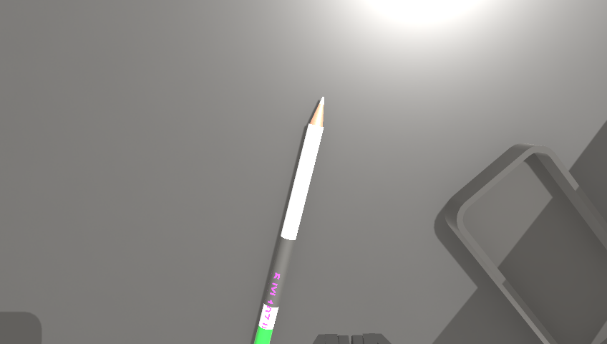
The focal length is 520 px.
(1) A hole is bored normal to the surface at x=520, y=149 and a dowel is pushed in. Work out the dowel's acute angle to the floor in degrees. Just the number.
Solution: 1
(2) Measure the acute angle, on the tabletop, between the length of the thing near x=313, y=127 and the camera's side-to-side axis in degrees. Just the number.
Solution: 76
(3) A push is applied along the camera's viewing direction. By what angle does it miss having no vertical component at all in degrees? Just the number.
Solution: 81
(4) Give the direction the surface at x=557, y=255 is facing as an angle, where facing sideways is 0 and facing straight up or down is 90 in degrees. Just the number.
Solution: 90
